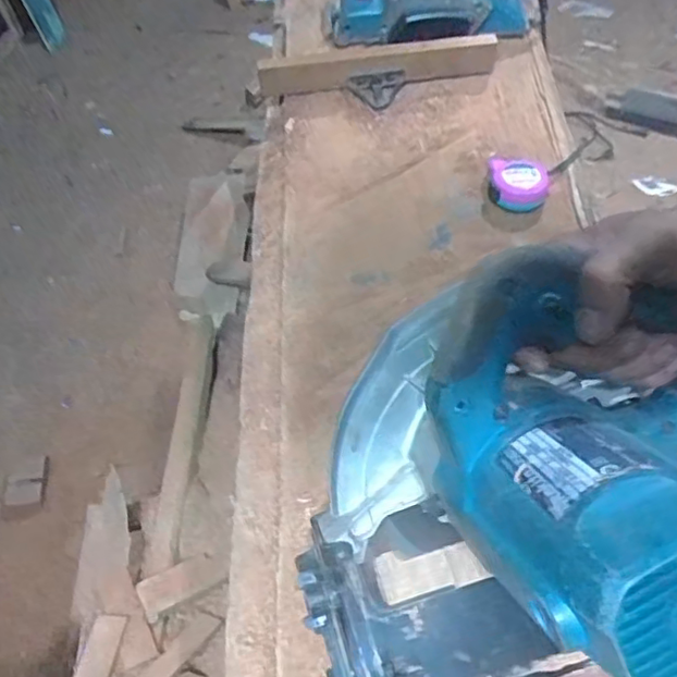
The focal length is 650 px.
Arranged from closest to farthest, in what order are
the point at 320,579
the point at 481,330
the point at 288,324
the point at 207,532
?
the point at 481,330 → the point at 320,579 → the point at 288,324 → the point at 207,532

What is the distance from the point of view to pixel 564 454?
284 millimetres

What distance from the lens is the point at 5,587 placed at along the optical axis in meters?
1.344

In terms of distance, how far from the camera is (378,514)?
40.0cm

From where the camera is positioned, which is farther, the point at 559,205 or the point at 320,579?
the point at 559,205

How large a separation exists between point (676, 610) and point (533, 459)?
3.24 inches

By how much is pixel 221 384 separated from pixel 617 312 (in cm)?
87.8

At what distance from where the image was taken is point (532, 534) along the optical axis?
26.7cm

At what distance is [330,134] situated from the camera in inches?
34.43

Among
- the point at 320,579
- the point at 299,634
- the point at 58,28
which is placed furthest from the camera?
the point at 58,28

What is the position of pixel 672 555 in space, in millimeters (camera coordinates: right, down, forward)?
(114, 74, 224)

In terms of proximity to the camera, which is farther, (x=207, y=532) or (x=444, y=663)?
(x=207, y=532)

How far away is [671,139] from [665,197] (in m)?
0.324

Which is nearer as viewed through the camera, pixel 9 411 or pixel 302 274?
pixel 302 274

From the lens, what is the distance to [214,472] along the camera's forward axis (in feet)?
2.954

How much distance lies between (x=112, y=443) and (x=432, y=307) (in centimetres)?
133.6

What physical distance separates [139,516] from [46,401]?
86.4 cm

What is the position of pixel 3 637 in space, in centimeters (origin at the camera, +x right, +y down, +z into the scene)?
(-64.6, 57.6, 126.2)

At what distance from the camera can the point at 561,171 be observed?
80.4 centimetres

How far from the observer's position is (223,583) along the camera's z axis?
0.782m

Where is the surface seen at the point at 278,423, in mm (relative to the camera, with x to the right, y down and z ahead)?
(-60, 85, 654)

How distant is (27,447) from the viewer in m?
1.555

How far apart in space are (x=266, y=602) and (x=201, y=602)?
246 mm
